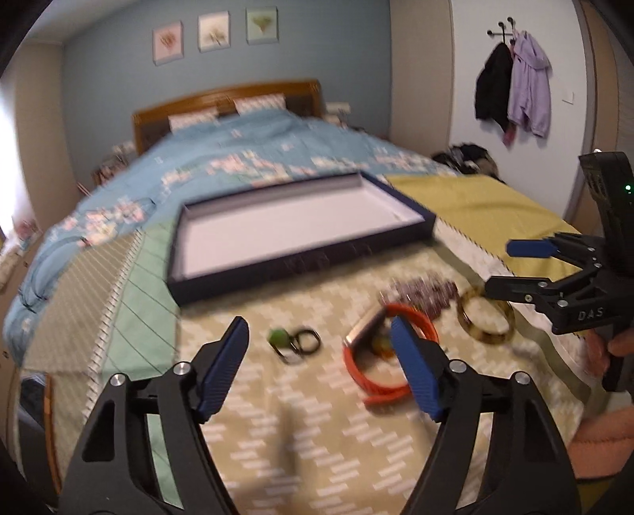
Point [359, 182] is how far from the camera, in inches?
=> 15.9 in
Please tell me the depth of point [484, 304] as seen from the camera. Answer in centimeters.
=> 18.9 cm
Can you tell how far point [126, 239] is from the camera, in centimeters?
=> 29.9 cm
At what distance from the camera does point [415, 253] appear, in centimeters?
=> 25.8 cm
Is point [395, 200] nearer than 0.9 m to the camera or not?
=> yes
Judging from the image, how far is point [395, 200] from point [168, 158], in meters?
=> 1.254 m
